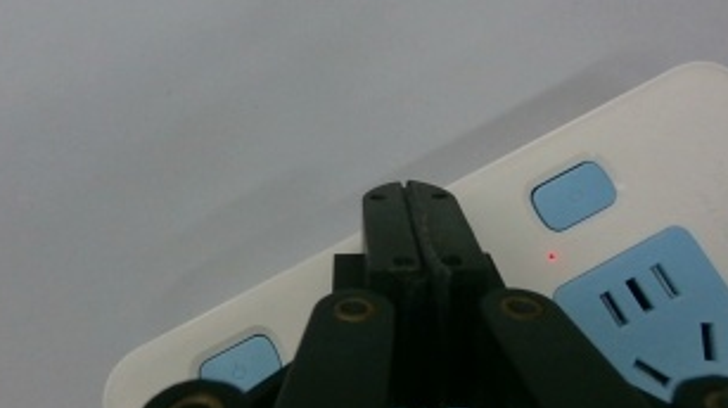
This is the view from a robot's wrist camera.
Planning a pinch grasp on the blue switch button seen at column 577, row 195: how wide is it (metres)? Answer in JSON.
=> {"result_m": 0.011}
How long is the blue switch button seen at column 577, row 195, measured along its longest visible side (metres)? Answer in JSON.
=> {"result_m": 0.018}
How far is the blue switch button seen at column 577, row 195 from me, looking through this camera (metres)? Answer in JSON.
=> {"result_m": 0.116}
